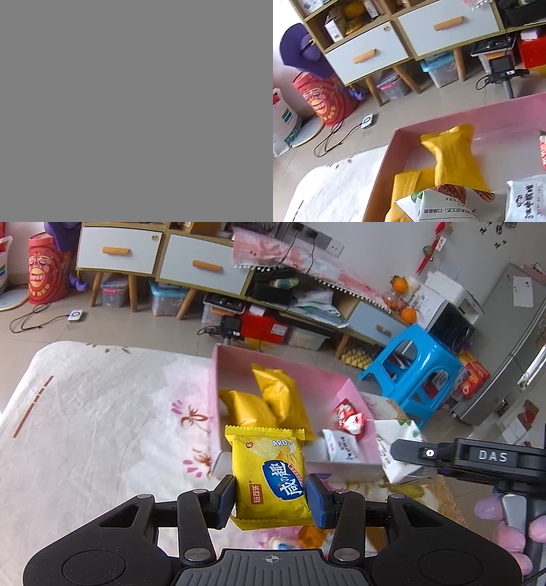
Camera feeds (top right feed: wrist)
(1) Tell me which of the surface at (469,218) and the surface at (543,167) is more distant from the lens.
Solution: The surface at (543,167)
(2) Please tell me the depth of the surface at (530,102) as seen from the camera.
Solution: 34.1 cm
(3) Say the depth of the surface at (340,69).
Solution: 126.8 cm
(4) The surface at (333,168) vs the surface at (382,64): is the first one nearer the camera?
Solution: Yes
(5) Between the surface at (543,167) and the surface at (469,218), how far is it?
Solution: 21.4 cm
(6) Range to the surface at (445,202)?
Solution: 12.5 cm
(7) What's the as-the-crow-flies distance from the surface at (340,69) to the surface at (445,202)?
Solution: 122.0 cm
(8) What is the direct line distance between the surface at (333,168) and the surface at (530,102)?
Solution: 38.5 cm
